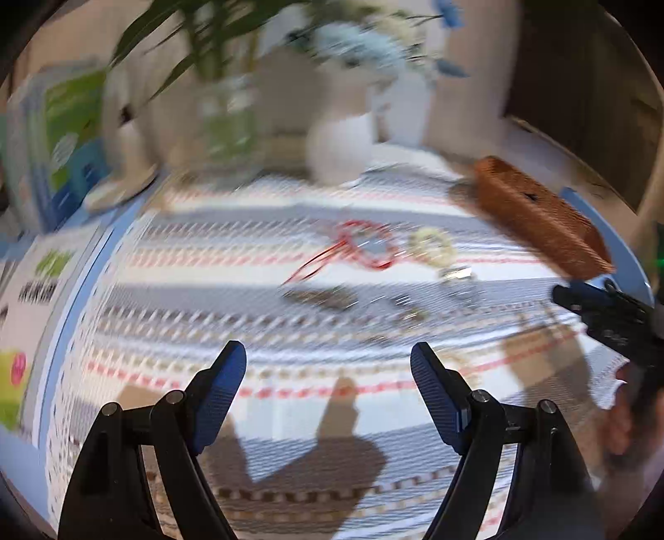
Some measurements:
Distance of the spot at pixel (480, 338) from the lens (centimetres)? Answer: I'd say 19.0 cm.
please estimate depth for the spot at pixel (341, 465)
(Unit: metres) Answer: Looks like 0.120 m.
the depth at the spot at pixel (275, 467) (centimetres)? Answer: The camera is 11.6 cm from the spot at pixel (275, 467).
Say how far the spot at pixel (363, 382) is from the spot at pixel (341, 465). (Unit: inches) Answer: About 2.3 in.
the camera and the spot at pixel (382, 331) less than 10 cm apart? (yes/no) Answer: no
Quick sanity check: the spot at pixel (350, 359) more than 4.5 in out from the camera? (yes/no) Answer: yes
